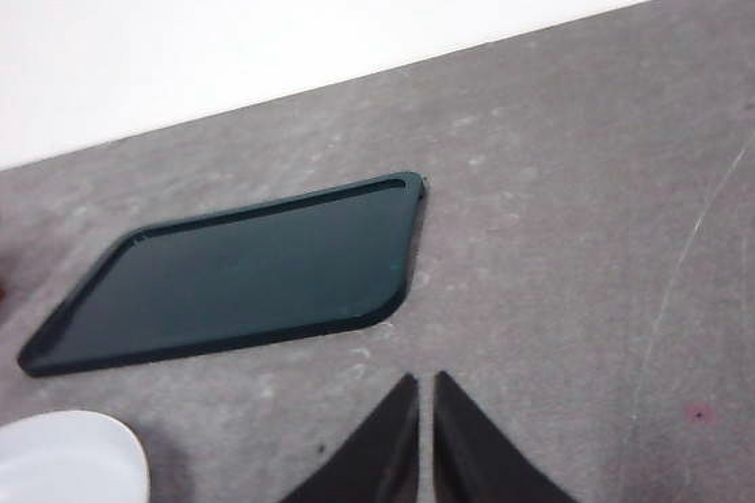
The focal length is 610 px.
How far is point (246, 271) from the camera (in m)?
0.417
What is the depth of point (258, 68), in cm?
72.1
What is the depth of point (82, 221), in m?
0.590
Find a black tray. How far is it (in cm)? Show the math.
Location: (236, 275)
Opposite edges: (42, 323), (416, 242)
Apparent span = √((416 − 42)² + (323 − 242)²) = 383 px
Physical span ≈ 27.1 cm
Depth = focal length × physical span / apparent span = 610 × 27.1 / 383 = 43.2 cm
